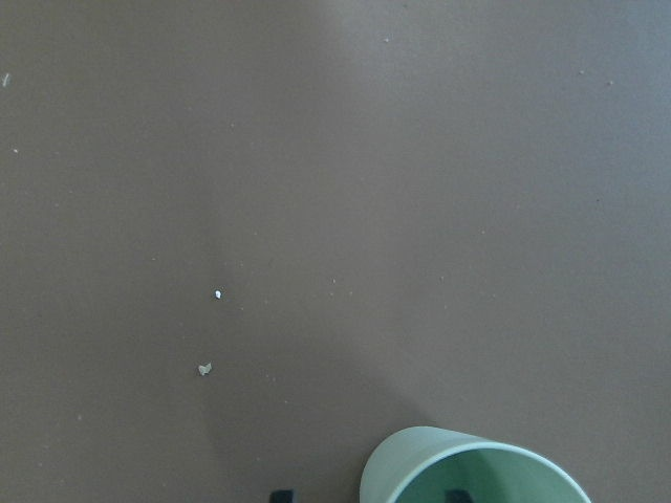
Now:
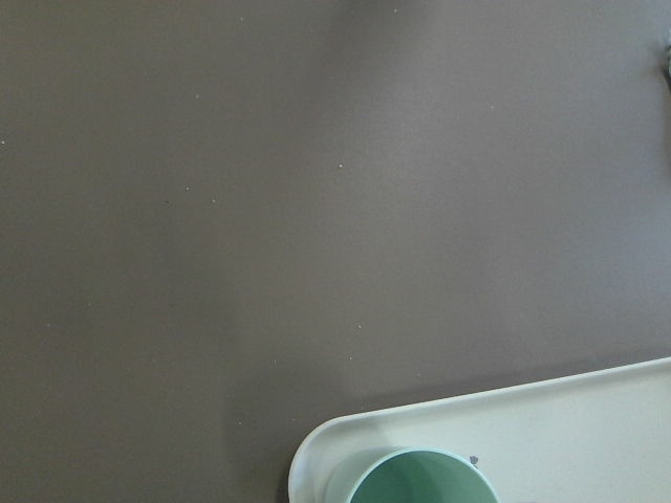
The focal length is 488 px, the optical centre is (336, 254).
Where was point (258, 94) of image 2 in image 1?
out of view
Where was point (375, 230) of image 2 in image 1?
out of view
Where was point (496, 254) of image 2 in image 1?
out of view
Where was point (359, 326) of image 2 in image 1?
out of view
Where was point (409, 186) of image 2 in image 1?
out of view
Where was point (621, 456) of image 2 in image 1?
out of view
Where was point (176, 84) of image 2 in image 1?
out of view
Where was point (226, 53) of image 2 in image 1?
out of view
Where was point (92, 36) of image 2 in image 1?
out of view
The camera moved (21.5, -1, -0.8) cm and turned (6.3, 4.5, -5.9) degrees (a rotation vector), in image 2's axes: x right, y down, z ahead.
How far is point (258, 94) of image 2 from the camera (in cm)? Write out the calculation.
Match in image 1: out of view, so can't triangulate
Depth ≈ 33.1 cm
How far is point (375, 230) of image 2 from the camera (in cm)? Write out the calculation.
Match in image 1: out of view, so can't triangulate
Depth ≈ 32.3 cm
